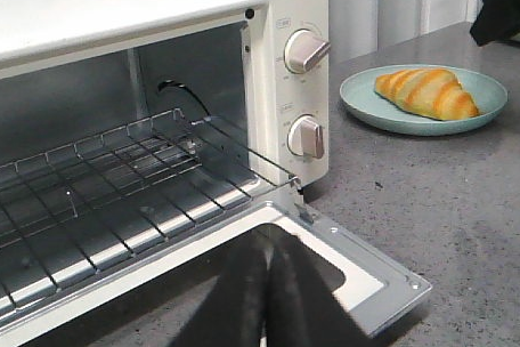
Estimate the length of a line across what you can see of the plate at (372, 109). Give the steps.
Real size ≈ 19.1 cm
Opposite edges: (342, 99), (506, 99)
Size in pixels = 506 − 342 = 164 px
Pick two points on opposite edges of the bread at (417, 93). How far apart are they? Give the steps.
Real size ≈ 11.3 cm
Opposite edges: (378, 93), (468, 93)
Size in pixels = 468 − 378 = 90 px
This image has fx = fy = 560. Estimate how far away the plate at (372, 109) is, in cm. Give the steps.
Distance from the camera = focal length × real size / size in pixels = 560 × 19.1 / 164 = 65.2 cm
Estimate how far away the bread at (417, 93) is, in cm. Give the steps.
Distance from the camera = focal length × real size / size in pixels = 560 × 11.3 / 90 = 70.3 cm
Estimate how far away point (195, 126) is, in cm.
51.7
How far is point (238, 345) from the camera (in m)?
0.073
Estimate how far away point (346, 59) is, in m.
0.892
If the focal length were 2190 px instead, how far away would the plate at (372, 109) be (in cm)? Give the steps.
Distance from the camera = focal length × real size / size in pixels = 2190 × 19.1 / 164 = 255.1 cm
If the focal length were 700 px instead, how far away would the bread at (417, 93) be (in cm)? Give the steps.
Distance from the camera = focal length × real size / size in pixels = 700 × 11.3 / 90 = 87.9 cm
